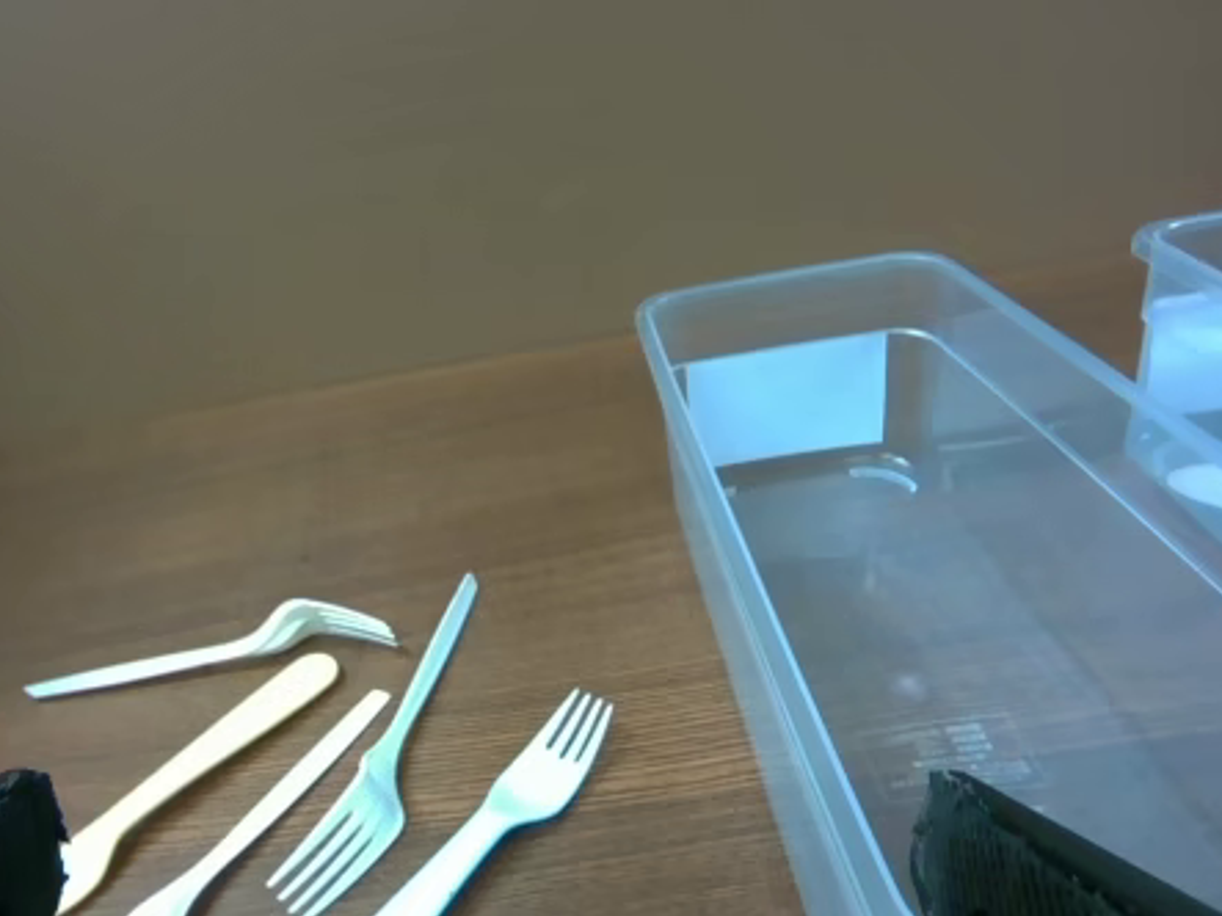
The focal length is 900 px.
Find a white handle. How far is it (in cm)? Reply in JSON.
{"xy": [299, 685], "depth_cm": 36.4}
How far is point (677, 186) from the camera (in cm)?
55.5
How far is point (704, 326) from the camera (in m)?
0.390
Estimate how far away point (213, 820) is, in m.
0.317
